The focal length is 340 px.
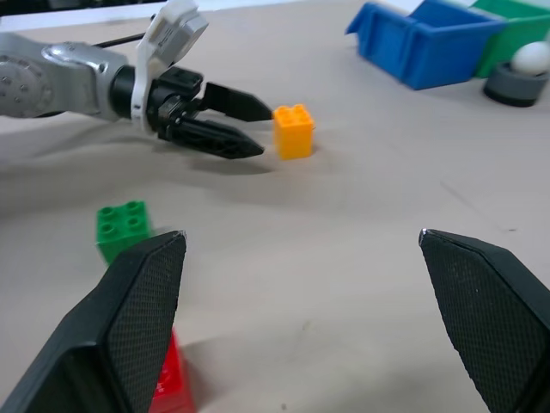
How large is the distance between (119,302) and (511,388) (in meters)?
0.077

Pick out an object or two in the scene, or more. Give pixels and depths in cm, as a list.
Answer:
- red cube [169, 386]: 14.9 cm

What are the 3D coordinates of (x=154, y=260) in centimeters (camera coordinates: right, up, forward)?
(-2.7, -1.2, 7.7)

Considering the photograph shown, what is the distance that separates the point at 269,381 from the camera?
0.173 metres

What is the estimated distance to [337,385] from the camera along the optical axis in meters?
0.171

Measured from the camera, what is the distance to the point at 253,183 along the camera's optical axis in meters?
0.294

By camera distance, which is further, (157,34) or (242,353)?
(157,34)

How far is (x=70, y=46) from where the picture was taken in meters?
0.292

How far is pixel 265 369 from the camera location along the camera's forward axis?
0.582 feet

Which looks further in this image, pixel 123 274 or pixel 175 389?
pixel 175 389

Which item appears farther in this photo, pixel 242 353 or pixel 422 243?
pixel 242 353

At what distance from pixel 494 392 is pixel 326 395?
0.114m

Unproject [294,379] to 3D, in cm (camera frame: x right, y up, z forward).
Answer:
(1.2, -9.0, 17.4)

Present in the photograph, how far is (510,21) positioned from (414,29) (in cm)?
12.1

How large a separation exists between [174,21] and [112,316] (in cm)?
26.2

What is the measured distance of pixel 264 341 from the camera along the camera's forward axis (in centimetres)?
18.8

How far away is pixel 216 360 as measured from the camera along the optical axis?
0.181m

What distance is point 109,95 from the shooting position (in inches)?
11.75
